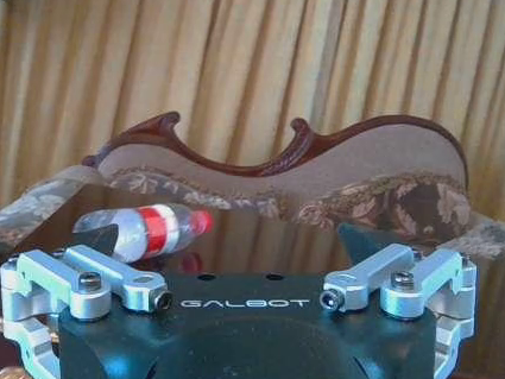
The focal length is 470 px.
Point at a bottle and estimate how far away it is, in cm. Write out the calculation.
Pixel: (161, 228)
Edges: (140, 207), (145, 257)
Size in the image = sqrt((145 - 140)^2 + (257 - 207)^2) = 50 px
Physical size ≈ 5.7 cm
Depth = focal length * physical size / size in the image = 470 * 5.7 / 50 = 53.6 cm
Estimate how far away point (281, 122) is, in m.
2.556
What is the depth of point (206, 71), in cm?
254.3
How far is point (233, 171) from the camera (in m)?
2.029
